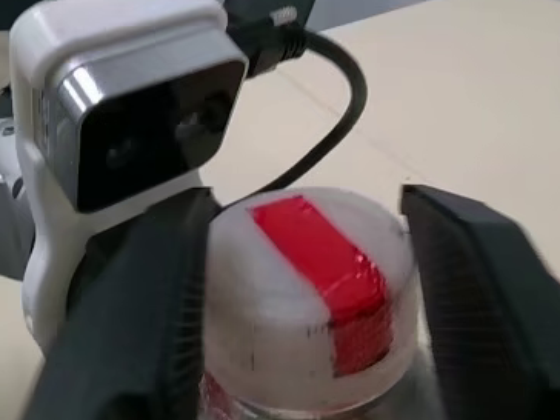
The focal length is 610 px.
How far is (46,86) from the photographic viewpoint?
0.342ft

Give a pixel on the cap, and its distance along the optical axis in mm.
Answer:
(302, 297), 101 mm

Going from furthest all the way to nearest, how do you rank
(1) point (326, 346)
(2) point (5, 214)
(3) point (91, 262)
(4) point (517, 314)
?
(2) point (5, 214) > (3) point (91, 262) > (1) point (326, 346) > (4) point (517, 314)

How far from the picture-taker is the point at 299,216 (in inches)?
4.64

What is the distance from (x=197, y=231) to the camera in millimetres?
83

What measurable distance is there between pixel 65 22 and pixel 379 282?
69 mm

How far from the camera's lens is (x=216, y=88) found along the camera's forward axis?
117 millimetres

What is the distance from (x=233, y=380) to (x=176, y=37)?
64mm

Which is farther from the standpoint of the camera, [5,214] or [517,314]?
[5,214]

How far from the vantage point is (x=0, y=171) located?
190mm

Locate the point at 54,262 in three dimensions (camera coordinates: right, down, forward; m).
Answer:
(-0.052, 0.012, 0.138)

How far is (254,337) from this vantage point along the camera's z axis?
10.2 centimetres

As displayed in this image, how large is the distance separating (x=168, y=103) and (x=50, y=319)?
0.218ft

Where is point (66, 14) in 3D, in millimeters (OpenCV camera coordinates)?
(-38, -34, 103)

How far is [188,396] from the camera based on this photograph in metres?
0.07

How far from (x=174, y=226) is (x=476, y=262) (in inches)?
1.49

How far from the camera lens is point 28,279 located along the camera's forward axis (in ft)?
0.48

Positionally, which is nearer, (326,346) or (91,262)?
(326,346)
